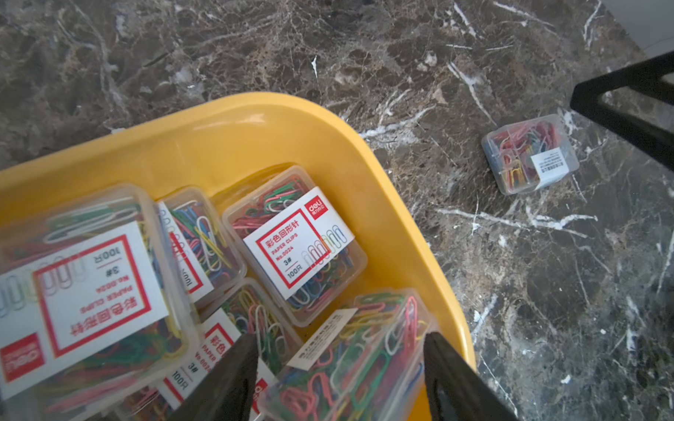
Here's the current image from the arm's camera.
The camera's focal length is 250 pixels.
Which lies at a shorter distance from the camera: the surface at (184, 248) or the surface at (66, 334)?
The surface at (66, 334).
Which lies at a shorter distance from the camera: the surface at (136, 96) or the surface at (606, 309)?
The surface at (136, 96).
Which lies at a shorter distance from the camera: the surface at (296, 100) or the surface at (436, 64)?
The surface at (296, 100).
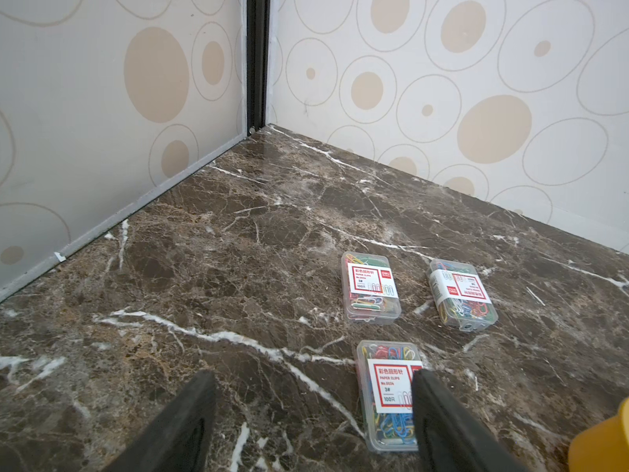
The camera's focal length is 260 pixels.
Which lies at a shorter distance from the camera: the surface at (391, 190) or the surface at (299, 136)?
The surface at (391, 190).
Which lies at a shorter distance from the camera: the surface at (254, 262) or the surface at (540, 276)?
The surface at (254, 262).
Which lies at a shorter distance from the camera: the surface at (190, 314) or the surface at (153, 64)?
The surface at (190, 314).
